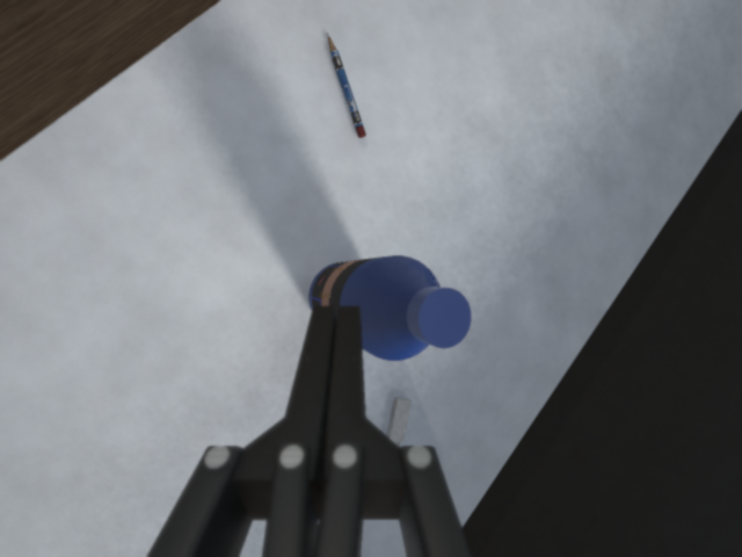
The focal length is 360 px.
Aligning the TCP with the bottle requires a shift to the right.
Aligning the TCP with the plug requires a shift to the right.
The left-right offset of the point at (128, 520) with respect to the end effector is seven inches to the left.
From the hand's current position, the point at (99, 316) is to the left.
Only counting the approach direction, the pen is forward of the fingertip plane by eleven inches.
